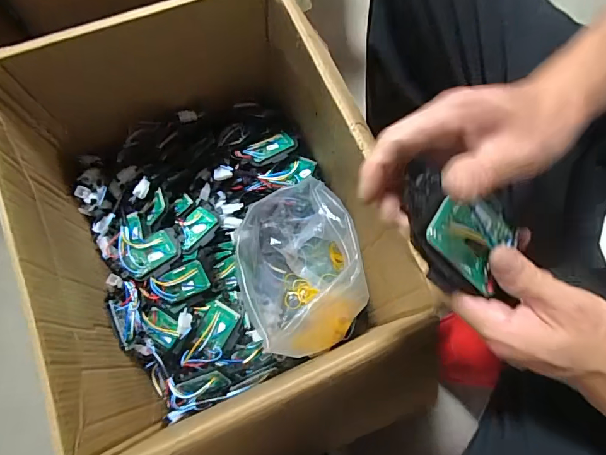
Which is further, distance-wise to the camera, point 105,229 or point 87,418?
point 105,229

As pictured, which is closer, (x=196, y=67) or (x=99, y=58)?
(x=99, y=58)

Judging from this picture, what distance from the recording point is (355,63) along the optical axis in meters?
0.897

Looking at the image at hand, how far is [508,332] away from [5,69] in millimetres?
626

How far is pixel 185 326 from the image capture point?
644mm

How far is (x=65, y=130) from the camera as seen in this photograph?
25.13 inches

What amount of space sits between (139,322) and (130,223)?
0.168 metres

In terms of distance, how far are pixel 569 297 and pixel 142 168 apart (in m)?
0.658

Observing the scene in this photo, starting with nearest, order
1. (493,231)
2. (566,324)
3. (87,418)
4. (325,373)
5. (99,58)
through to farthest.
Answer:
(566,324)
(493,231)
(325,373)
(87,418)
(99,58)

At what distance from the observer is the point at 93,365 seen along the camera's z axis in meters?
0.509

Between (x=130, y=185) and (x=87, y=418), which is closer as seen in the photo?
(x=87, y=418)

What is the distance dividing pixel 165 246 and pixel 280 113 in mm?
318

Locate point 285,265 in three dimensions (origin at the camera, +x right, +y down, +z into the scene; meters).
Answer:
(-0.031, 0.065, 0.697)

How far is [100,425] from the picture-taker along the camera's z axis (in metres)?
0.470

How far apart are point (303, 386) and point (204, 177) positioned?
459 millimetres

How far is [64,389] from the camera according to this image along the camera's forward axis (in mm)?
422

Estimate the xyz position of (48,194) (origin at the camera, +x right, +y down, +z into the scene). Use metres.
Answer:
(-0.370, -0.047, 0.586)

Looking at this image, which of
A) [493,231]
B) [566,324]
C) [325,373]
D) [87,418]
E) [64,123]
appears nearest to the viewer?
[566,324]

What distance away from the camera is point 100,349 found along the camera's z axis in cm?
54.6

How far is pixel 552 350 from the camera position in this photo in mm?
264

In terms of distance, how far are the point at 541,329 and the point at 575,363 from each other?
0.027 meters

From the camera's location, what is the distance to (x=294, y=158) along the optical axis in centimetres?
74.6

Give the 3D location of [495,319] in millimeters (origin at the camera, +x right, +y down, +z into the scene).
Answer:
(131, 62, 280)
